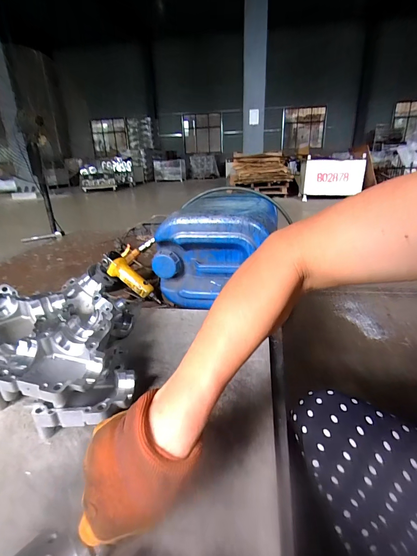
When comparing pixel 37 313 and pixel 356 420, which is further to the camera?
pixel 37 313

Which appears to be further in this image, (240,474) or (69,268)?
(69,268)

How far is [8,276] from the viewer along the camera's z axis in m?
0.954

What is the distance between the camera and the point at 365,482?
1.138ft

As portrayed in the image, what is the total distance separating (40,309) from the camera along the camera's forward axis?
53.9cm

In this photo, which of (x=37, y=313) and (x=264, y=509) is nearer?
(x=264, y=509)

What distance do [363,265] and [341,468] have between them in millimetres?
277

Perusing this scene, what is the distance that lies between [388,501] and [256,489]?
0.156 meters

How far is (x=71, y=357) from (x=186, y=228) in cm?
34.5

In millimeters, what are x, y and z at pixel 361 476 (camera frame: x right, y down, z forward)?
(181, 235, 348)

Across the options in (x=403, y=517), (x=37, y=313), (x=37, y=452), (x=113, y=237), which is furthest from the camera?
(x=113, y=237)

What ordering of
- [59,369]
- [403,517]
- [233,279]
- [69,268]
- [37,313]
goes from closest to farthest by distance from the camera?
[233,279], [403,517], [59,369], [37,313], [69,268]

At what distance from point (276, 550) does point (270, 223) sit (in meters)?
0.550

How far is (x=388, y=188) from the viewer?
0.732 ft

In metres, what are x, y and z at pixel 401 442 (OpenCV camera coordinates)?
(0.231, 0.197, 0.352)

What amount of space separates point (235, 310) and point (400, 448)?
28.0cm

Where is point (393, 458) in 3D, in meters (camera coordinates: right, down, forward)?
(0.217, 0.211, 0.343)

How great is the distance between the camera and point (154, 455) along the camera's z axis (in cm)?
22.0

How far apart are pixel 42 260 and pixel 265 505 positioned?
1.112m

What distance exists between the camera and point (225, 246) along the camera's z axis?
65.7cm

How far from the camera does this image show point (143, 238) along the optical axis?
4.462 feet

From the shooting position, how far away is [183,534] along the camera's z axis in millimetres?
283

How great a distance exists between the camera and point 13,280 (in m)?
0.923
